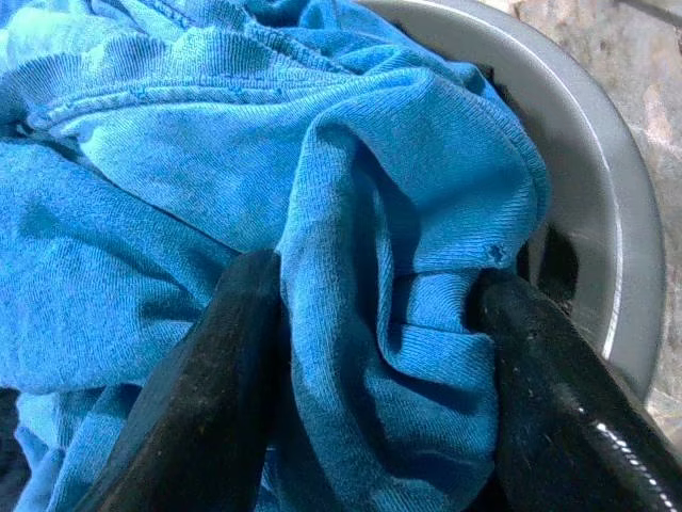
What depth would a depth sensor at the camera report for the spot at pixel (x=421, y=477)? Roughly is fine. 7cm or so.
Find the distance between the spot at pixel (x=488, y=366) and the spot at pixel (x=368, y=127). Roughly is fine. My estimate is 5cm.
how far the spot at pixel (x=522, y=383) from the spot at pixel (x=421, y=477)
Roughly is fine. roughly 2cm
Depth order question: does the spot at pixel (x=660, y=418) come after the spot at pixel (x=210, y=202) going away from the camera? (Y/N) Y
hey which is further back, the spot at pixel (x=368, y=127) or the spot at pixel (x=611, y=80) I'd go with the spot at pixel (x=611, y=80).
